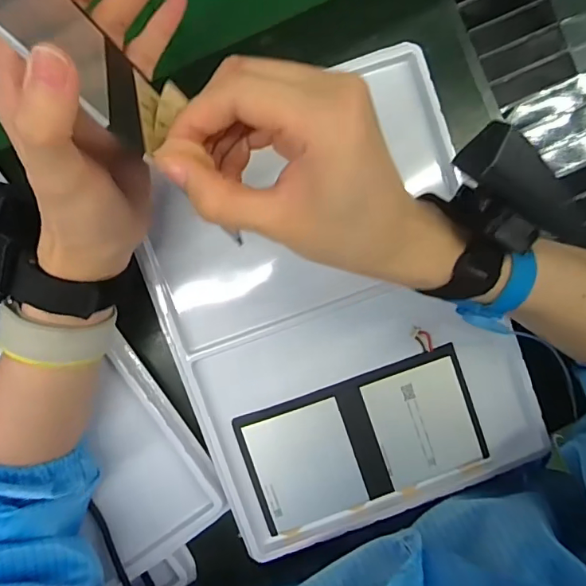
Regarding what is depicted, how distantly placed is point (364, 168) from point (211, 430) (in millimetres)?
230

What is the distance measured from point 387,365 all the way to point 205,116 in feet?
0.763

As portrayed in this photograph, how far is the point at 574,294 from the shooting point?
0.941 feet

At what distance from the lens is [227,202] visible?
217mm

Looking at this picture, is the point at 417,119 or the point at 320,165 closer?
the point at 320,165

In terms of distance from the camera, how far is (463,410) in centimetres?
36.5

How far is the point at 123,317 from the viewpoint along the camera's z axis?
365 millimetres

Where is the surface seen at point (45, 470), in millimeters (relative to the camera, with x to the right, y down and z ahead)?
(-153, 109, 297)

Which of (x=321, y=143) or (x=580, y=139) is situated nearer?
(x=321, y=143)

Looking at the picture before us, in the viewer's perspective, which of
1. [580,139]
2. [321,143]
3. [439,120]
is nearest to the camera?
[321,143]

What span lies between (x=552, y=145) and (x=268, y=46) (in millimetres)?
242

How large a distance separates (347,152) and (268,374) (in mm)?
210

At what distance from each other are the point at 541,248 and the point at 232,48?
269 millimetres

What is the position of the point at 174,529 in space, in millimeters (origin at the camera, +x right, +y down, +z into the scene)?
(-89, 179, 363)

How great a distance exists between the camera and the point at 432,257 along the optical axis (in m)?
0.241

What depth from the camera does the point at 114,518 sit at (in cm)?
36.2

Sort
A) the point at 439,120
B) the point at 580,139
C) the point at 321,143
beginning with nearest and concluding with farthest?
the point at 321,143 < the point at 439,120 < the point at 580,139

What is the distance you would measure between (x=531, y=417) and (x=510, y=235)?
18.8 cm

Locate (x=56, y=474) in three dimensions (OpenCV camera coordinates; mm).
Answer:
(-147, 113, 299)

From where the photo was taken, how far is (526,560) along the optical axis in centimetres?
25.1

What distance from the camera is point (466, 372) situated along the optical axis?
365 millimetres

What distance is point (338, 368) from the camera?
1.214 feet
